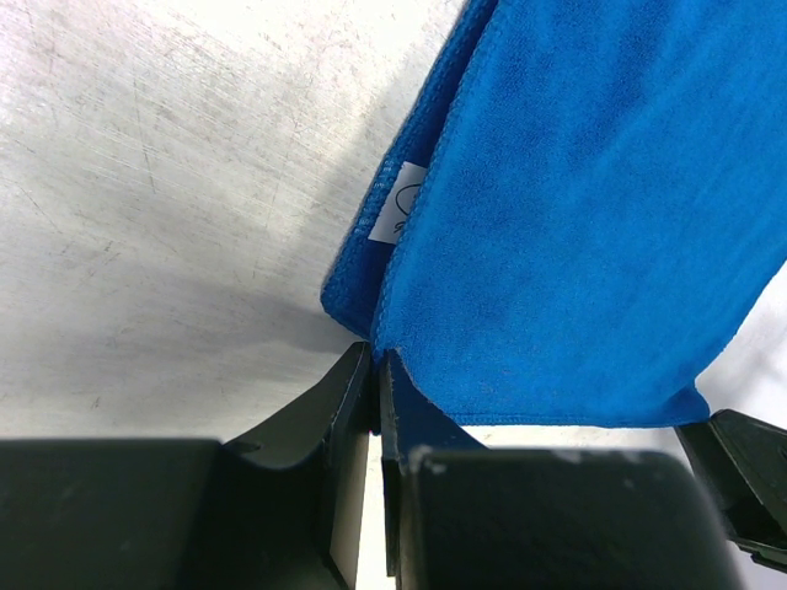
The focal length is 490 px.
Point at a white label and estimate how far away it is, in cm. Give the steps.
Location: (391, 218)
Edge pixels: (381, 241), (416, 165)
Span in pixels = √((416 - 381)² + (241 - 165)²) = 84 px
True span ≈ 2.5 cm
Depth = focal length · true span / span in pixels = 490 · 2.5 / 84 = 14.6 cm
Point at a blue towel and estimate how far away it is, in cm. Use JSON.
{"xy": [588, 242], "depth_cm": 19.7}
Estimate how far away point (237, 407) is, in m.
0.153
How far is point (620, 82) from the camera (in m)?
0.165
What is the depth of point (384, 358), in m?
0.143
